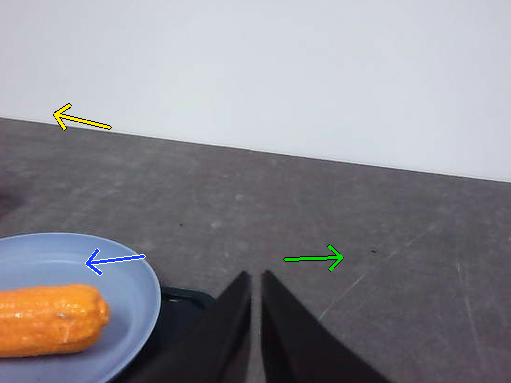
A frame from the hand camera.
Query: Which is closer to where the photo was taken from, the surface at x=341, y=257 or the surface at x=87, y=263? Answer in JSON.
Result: {"value": "surface at x=87, y=263"}
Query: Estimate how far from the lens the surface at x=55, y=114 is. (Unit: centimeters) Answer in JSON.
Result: {"value_cm": 76.7}
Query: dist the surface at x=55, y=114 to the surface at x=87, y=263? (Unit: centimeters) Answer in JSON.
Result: {"value_cm": 47.5}
